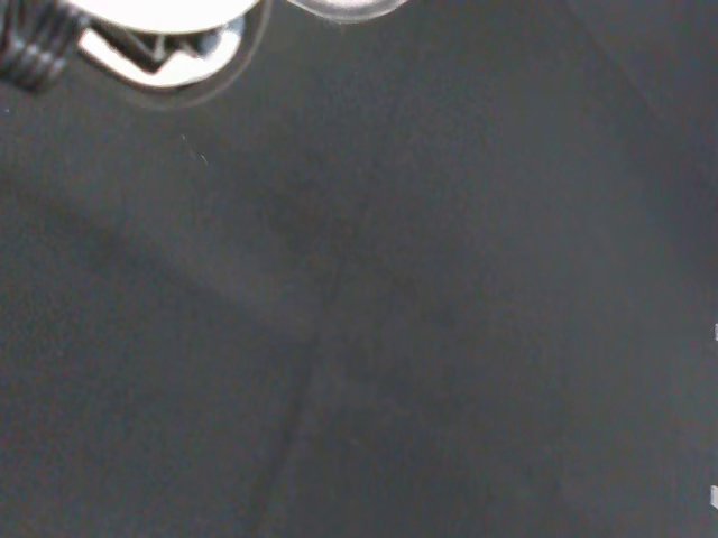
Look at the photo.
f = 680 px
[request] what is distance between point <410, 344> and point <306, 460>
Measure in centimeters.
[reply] 10 centimeters
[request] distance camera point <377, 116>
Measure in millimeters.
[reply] 438 millimeters
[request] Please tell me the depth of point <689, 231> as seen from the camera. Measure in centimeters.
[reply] 72 centimeters
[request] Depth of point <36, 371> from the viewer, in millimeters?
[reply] 277 millimeters
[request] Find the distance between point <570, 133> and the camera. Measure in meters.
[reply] 0.60 meters
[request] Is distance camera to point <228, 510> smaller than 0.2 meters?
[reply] nope
